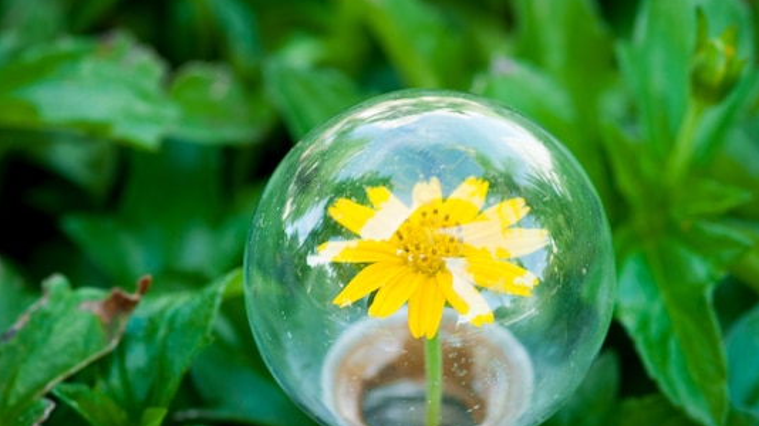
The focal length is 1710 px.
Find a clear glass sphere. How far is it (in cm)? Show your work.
Pixel: (429, 270)
Edges: (245, 267), (611, 273)
Apparent span = sqrt((611 - 245)^2 + (273 - 267)^2) = 366 px
Actual span ≈ 4.6 cm
Depth = focal length * actual span / apparent span = 1710 * 4.6 / 366 = 21.5 cm
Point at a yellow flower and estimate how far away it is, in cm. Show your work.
Pixel: (432, 252)
Edges: (310, 260), (549, 240)
Apparent span = sqrt((549 - 310)^2 + (260 - 240)^2) = 240 px
Actual span ≈ 2.9 cm
Depth = focal length * actual span / apparent span = 1710 * 2.9 / 240 = 20.7 cm
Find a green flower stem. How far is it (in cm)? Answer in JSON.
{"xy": [432, 391], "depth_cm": 21.7}
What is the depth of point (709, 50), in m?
0.248
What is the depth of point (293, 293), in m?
0.217
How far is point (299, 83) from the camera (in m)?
0.282
